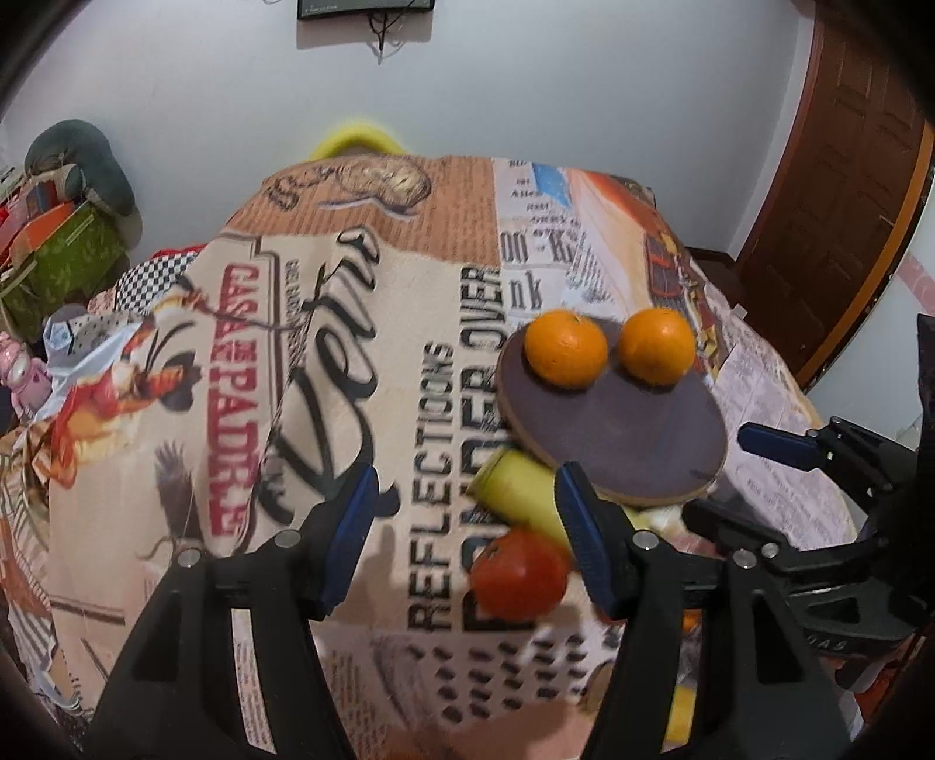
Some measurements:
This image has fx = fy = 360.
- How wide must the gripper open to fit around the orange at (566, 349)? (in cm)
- My estimate is 6.3 cm.
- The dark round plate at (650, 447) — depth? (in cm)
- 23.9 cm.
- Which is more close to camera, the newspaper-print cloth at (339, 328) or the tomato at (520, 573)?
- the tomato
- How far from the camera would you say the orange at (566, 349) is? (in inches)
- That's 9.6 in.
